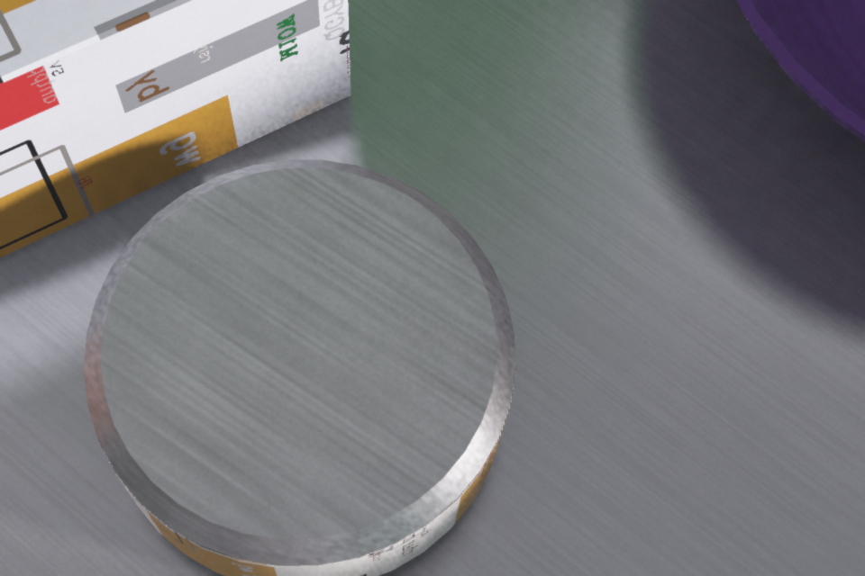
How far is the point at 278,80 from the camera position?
0.310 m

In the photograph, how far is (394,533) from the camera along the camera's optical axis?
0.859 ft

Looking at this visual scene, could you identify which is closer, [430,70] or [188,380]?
[188,380]

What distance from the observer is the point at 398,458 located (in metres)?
0.265

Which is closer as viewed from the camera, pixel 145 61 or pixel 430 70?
pixel 145 61

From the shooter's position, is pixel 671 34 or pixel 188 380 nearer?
pixel 188 380

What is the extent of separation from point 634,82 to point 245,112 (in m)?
0.095

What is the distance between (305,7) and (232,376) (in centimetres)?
7.9

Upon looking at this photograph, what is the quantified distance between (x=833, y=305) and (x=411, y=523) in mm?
117

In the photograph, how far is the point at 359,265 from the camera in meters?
0.279

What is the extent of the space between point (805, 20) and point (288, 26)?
0.127 metres

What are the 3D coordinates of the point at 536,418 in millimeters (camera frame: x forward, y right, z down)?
(305, 23, 29)

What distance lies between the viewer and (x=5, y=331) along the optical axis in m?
0.308

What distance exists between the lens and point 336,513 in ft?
0.853

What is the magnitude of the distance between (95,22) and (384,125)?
3.38 inches

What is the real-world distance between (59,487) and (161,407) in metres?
0.044

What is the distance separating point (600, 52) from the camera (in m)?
0.341

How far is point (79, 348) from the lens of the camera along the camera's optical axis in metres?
0.307

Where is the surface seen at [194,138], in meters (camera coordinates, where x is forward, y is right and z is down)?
(0.313, -0.053, -0.034)

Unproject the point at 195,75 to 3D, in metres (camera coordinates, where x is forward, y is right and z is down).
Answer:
(0.291, -0.049, -0.044)

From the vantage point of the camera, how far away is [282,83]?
31.2 cm
